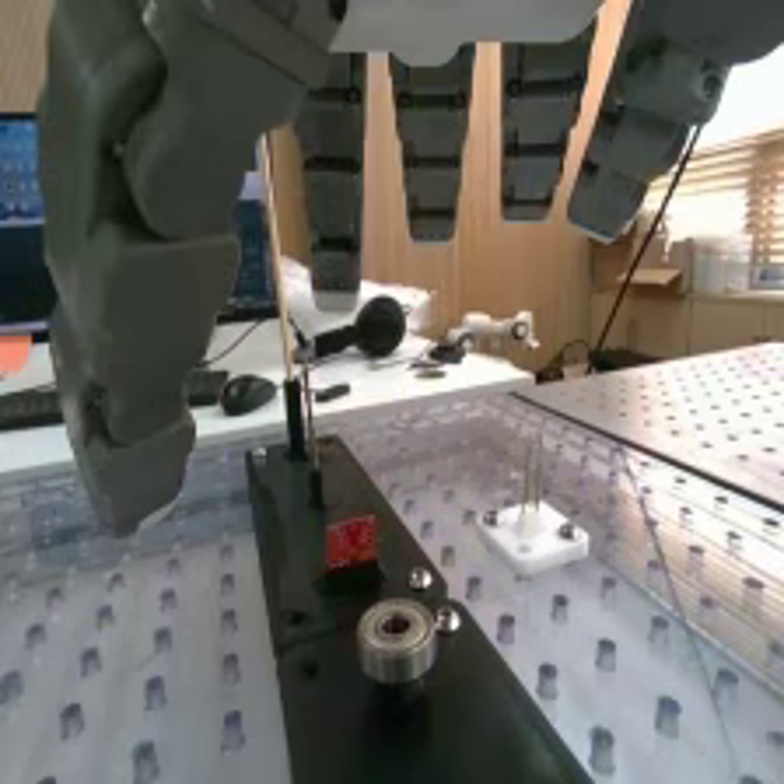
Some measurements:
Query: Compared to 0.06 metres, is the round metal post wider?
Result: No.
